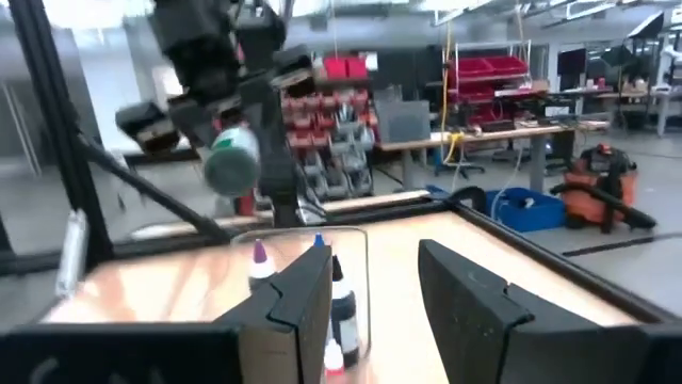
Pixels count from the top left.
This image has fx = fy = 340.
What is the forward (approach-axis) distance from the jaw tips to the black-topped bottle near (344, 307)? Approximately 167 millimetres.
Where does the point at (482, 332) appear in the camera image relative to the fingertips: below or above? Below.
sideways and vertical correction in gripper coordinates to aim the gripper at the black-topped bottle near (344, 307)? 9 millimetres left, 157 millimetres down.
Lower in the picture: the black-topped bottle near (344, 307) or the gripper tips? The black-topped bottle near (344, 307).
